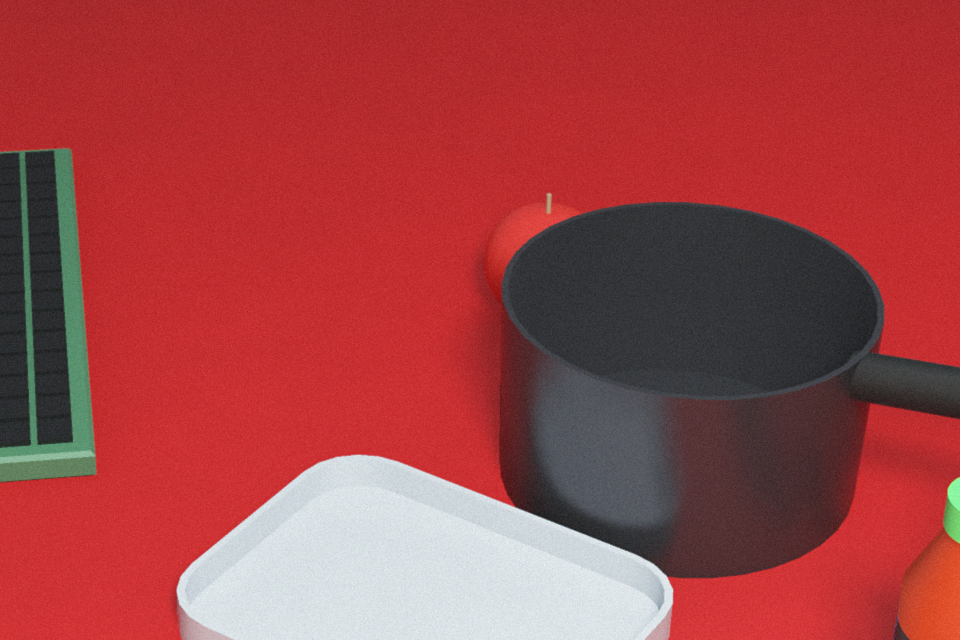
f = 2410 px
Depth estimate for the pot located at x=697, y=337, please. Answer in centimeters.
~118 cm
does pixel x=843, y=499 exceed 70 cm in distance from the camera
Yep
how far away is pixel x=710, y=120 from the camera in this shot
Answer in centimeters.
~143 cm
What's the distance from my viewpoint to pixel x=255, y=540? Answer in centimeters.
~105 cm
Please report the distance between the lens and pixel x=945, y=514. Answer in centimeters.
~87 cm
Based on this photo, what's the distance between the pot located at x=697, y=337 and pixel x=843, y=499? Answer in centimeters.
~13 cm
